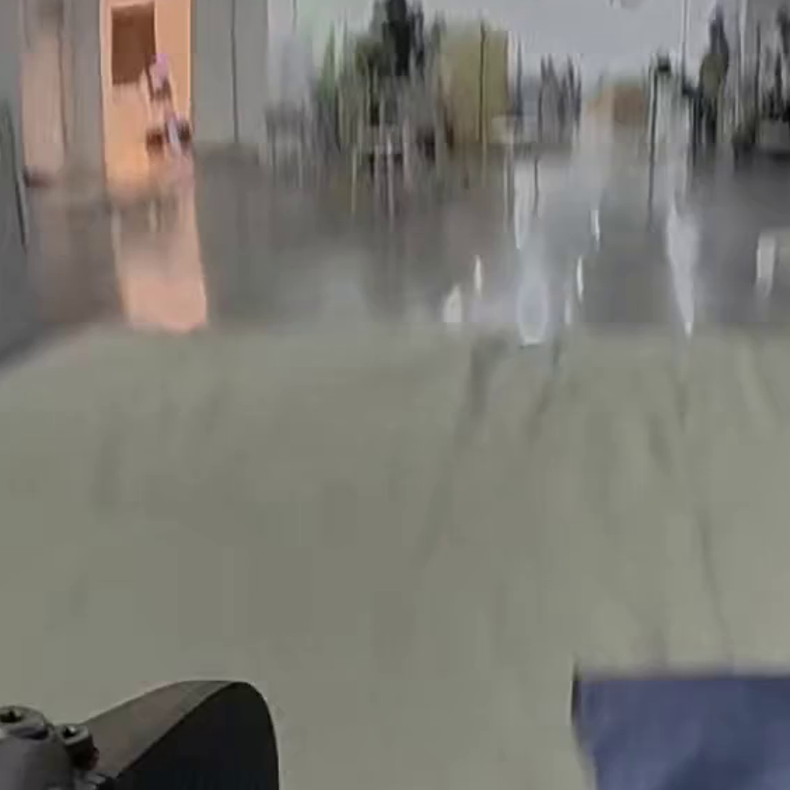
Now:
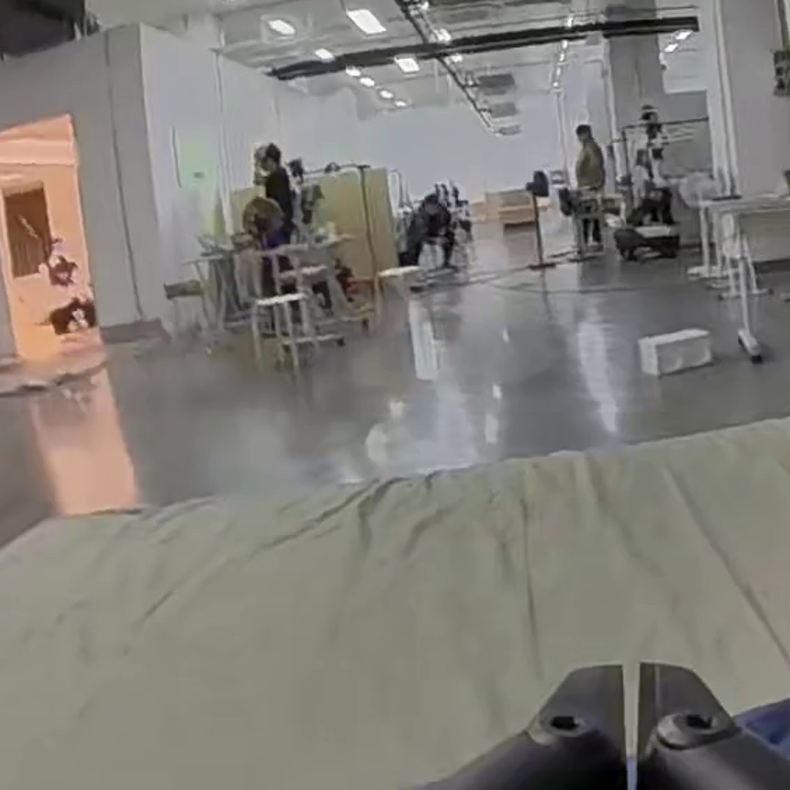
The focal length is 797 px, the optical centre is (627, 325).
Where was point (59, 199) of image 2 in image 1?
[168, 18]
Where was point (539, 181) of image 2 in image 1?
[660, 67]
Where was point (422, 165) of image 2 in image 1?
[541, 34]
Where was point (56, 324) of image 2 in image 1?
[150, 144]
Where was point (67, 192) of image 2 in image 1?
[178, 11]
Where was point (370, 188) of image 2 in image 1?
[488, 47]
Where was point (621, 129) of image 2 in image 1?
[751, 28]
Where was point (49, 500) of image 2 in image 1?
[116, 318]
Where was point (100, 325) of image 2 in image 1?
[193, 150]
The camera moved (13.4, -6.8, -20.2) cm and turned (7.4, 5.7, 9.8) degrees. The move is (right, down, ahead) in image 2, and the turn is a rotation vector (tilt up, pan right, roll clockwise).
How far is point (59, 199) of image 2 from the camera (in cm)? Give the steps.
In image 1: (168, 18)
Lens distortion: too large to triangulate
Depth by eye ≈ 629.9 cm
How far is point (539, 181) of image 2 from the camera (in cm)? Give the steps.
In image 1: (660, 67)
Lens distortion: too large to triangulate
Depth by eye ≈ 784.4 cm
